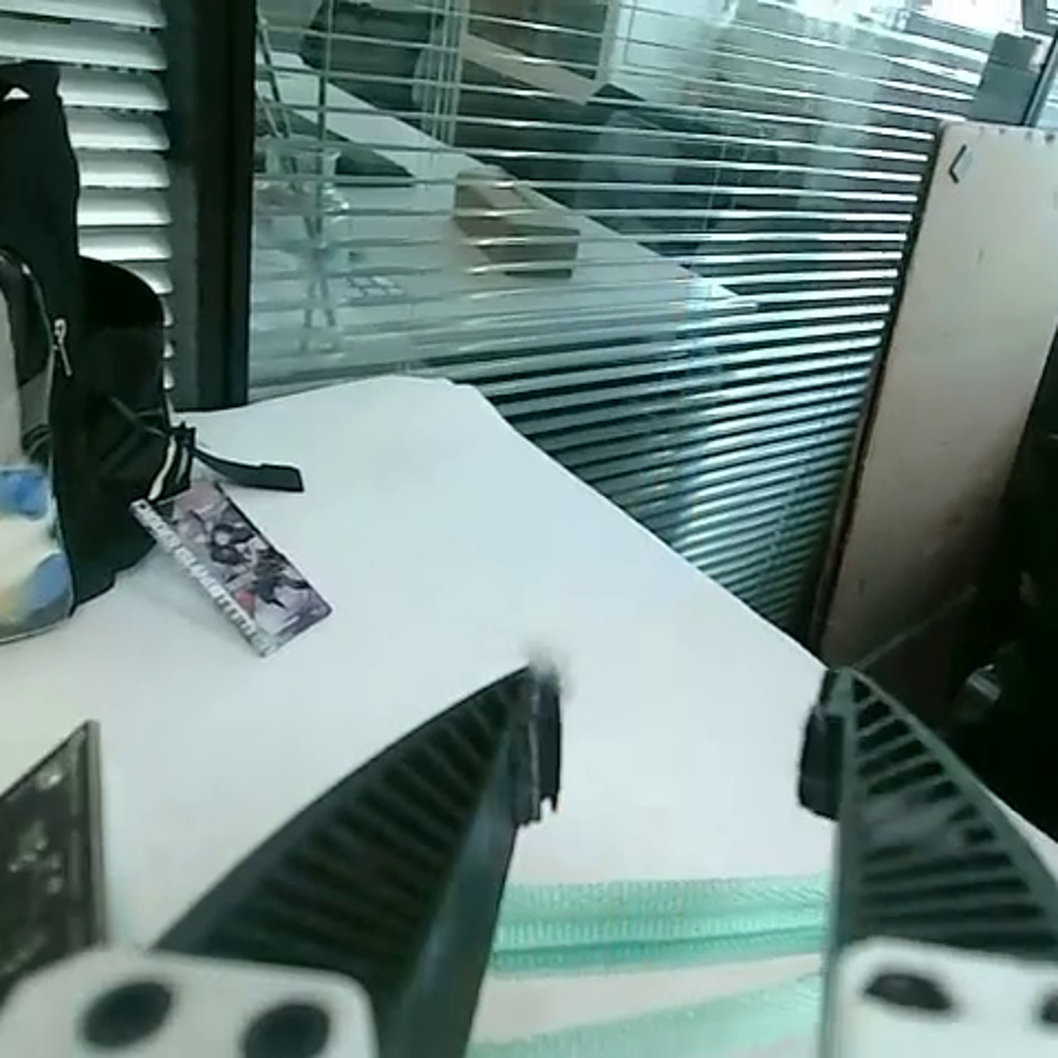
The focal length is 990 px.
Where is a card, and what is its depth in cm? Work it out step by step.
Pixel: (230, 571)
Edges: (177, 496), (295, 636)
Size in the image = sqrt((295 - 177)^2 + (636 - 496)^2) = 183 px
Real size ≈ 9.4 cm
Distance from the camera = focal length * real size / size in the image = 990 * 9.4 / 183 = 50.9 cm
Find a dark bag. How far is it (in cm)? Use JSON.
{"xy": [27, 331], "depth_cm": 39.9}
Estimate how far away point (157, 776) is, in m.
0.410
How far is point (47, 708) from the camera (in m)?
0.427
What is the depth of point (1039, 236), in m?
1.185
